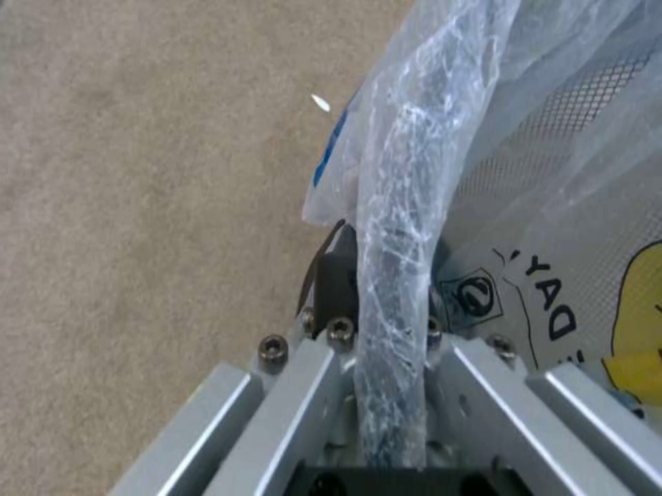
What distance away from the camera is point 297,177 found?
43.8 cm

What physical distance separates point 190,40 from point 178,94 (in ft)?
0.23

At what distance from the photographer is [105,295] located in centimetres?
39.0

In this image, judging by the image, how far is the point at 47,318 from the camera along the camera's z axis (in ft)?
1.25

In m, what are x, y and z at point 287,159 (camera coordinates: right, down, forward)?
(-0.057, -0.089, 0.443)

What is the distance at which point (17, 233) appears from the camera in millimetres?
404

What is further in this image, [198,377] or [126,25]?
[126,25]

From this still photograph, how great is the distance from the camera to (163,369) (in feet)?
1.23

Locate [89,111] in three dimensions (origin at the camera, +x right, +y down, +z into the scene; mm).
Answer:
(-325, -139, 447)

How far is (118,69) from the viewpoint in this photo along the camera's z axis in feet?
1.53

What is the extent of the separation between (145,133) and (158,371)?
0.773ft

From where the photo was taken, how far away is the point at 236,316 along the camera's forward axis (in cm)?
39.2

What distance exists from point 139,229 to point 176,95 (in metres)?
0.15

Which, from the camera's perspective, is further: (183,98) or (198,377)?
(183,98)

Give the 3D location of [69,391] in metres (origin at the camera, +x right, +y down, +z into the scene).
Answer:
(-0.287, 0.118, 0.364)

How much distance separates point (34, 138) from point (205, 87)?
0.23 m

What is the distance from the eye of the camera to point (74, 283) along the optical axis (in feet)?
1.29

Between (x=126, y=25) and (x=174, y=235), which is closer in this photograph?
(x=174, y=235)

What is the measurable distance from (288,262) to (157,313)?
0.520 ft

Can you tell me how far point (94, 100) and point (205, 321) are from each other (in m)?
0.29

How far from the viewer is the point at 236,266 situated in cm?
40.6
